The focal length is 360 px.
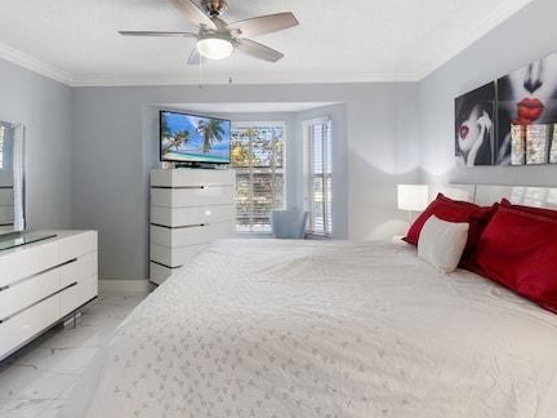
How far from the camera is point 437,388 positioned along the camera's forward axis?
125cm

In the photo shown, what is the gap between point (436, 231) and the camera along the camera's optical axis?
221 cm

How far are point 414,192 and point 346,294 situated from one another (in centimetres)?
207

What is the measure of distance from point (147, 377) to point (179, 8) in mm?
1807

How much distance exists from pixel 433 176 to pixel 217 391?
3070 millimetres

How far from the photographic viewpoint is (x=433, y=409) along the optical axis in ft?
4.11

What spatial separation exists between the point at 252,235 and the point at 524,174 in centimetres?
352

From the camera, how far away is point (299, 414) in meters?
1.26

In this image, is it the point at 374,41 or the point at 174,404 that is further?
the point at 374,41

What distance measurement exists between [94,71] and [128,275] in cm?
236

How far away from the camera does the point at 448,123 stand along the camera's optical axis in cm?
325

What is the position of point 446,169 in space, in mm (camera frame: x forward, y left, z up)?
(3313, -1566, 373)

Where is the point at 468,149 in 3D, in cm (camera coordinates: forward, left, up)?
(284, -152, 49)

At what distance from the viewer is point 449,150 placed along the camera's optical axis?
3.25 metres

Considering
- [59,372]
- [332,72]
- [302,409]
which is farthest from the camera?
[332,72]

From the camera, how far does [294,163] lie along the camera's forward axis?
16.6ft

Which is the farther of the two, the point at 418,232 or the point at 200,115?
the point at 200,115

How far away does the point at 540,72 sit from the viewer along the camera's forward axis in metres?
2.00

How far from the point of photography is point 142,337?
4.45ft

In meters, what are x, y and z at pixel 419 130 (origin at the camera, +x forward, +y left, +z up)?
(3.90, -1.56, 0.87)

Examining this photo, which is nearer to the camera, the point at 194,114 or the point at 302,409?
the point at 302,409

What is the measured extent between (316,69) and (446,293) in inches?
115

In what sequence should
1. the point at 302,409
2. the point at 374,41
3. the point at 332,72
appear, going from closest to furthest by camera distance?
1. the point at 302,409
2. the point at 374,41
3. the point at 332,72
